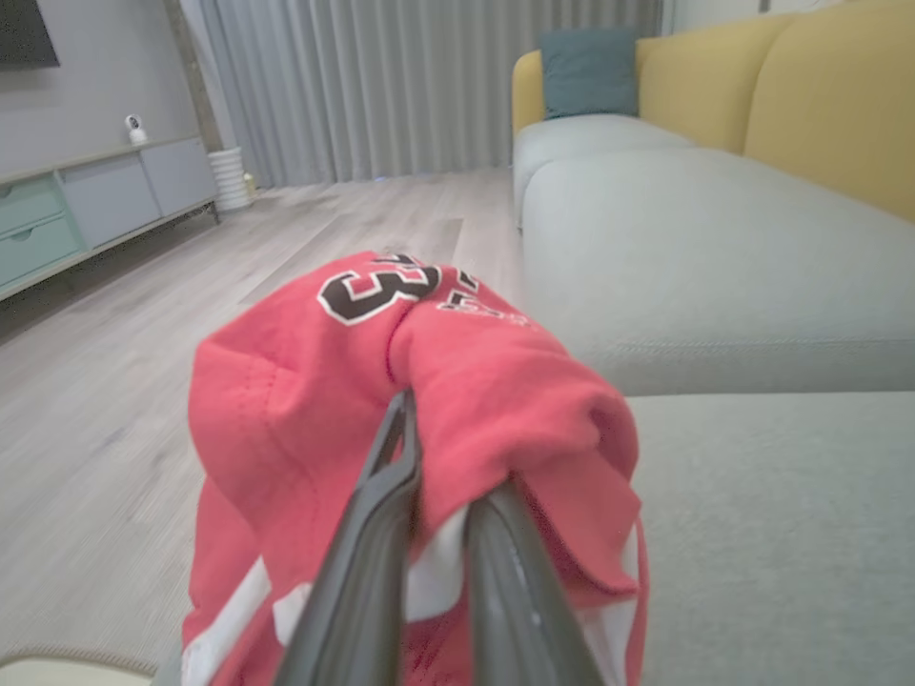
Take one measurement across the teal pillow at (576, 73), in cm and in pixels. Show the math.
Physical span ≈ 43.3 cm
Endpoints: (544, 75), (634, 70)
Span in pixels = √((634 − 544)² + (75 − 70)²) = 90 px
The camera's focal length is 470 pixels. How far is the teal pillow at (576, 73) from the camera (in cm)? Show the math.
Distance = focal length × physical span ÷ span in pixels = 470 × 43.3 ÷ 90 = 226.1 cm
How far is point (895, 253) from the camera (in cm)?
52.6
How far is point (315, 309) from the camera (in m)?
0.10
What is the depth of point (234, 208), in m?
3.06
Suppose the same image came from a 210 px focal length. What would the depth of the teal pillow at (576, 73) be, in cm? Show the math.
Distance = focal length × physical span ÷ span in pixels = 210 × 43.3 ÷ 90 = 101.0 cm
